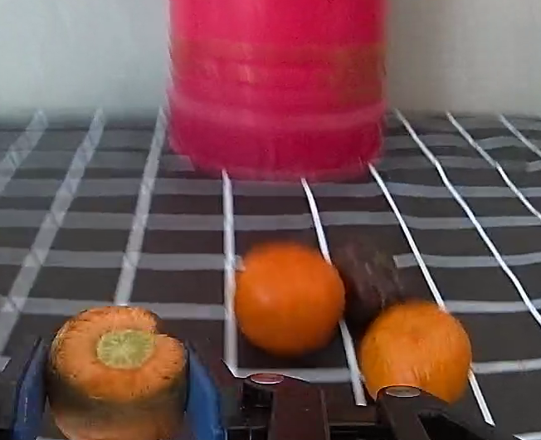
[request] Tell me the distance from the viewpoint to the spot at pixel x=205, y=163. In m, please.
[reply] 0.388
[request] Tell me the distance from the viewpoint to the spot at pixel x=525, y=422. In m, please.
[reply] 0.206
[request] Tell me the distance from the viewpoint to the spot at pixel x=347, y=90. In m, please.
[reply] 0.367
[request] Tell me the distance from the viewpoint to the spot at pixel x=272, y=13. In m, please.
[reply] 0.335
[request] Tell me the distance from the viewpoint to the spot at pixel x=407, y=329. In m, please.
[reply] 0.203
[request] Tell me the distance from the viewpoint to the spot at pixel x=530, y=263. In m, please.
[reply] 0.305
